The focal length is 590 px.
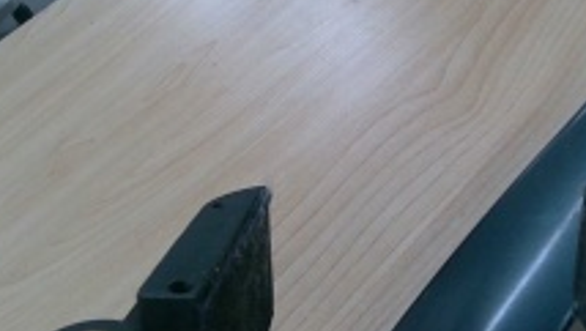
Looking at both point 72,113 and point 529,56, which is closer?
point 529,56

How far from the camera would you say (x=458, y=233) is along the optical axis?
0.807 feet

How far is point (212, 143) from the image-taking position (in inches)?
13.24

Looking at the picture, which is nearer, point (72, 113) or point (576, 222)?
point (576, 222)

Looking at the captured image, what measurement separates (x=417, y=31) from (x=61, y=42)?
10.70 inches

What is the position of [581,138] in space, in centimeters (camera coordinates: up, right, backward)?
(0.7, 7.5, -14.7)

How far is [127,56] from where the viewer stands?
42.1 cm

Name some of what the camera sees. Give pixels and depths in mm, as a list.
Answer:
- black stapler (549, 266): 138 mm

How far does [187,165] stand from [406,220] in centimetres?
13.2

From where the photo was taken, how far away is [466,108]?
0.946ft

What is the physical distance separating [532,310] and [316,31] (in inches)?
10.41

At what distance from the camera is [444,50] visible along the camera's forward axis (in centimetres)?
32.0

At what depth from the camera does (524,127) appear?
0.27 metres

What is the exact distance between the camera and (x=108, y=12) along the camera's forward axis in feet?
1.54

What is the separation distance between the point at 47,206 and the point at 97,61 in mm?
124

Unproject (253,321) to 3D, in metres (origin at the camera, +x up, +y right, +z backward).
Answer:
(-0.025, -0.006, -0.094)

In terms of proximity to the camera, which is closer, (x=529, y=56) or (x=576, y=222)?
(x=576, y=222)

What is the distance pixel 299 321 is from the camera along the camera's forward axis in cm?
24.7
